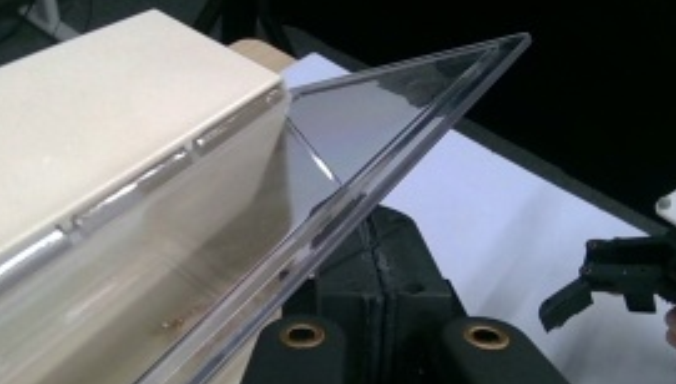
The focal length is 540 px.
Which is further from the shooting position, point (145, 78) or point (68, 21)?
point (68, 21)

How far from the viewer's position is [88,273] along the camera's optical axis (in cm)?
14.8

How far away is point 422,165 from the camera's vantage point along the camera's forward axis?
580mm

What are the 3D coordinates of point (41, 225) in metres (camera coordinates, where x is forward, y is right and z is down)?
(0.128, -0.072, 0.008)

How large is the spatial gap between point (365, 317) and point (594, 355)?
1.426ft

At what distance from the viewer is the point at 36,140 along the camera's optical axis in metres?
0.146

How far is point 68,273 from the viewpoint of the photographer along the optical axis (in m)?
0.142

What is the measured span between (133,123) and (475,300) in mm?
372

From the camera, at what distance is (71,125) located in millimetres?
153

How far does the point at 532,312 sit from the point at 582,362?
5.4 cm

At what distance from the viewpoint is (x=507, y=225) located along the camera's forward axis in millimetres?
540

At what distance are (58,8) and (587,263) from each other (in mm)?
2171

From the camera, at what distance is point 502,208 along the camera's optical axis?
1.825 ft

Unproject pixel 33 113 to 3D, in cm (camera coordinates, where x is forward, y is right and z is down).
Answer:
(15.4, -8.8, -2.3)

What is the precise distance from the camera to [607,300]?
492 mm

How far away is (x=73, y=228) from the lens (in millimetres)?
136

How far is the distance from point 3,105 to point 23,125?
11 mm

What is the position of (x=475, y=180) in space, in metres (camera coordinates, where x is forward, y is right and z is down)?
(0.580, 0.144, -0.011)

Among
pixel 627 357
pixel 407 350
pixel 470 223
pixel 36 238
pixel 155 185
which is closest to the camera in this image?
pixel 407 350

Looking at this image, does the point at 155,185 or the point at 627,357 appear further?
the point at 627,357

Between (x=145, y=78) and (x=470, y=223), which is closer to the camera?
(x=145, y=78)

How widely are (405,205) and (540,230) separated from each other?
0.137 metres

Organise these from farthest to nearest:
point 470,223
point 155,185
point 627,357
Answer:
1. point 470,223
2. point 627,357
3. point 155,185
